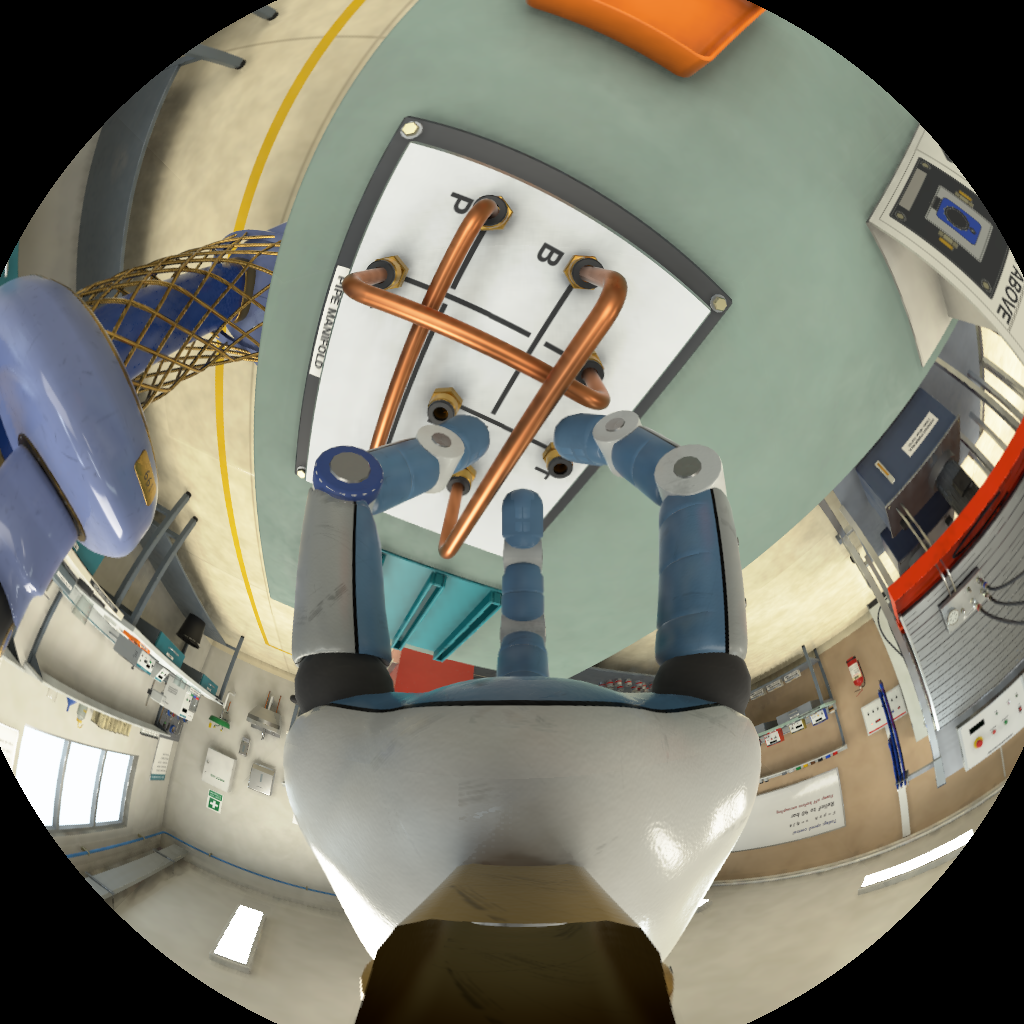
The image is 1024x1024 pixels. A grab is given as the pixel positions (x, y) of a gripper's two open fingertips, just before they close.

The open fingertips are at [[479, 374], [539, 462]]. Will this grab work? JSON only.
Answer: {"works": true}

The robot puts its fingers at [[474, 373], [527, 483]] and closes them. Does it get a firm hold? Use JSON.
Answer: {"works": true}

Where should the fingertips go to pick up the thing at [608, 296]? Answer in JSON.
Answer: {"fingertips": [[484, 397], [547, 425]]}

